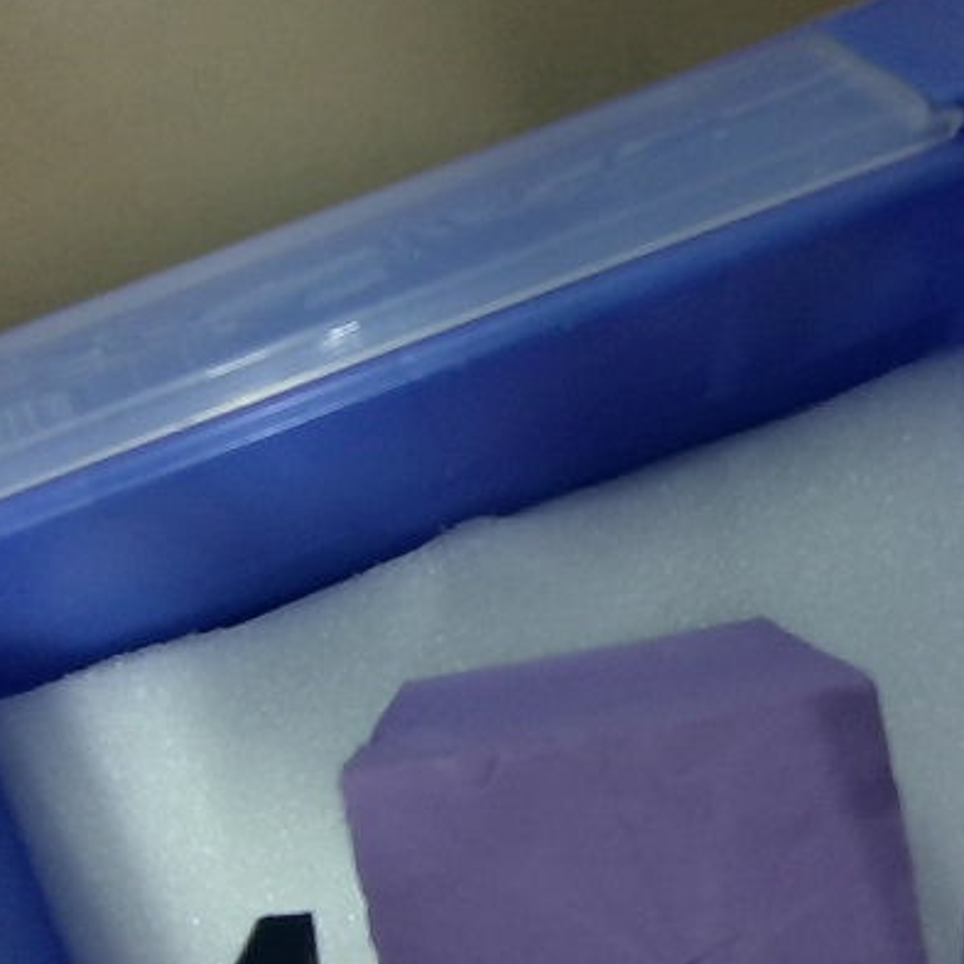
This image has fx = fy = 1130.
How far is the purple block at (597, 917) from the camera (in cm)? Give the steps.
Real span ≈ 5.7 cm
Edge pixels: (377, 958), (908, 861)
Span in pixels = sqrt((908 - 377)^2 + (958 - 861)^2) = 540 px
Depth = focal length * real span / span in pixels = 1130 * 5.7 / 540 = 11.9 cm
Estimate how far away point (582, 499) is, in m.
0.18
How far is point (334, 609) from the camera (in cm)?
18.0
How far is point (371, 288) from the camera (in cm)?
15.0
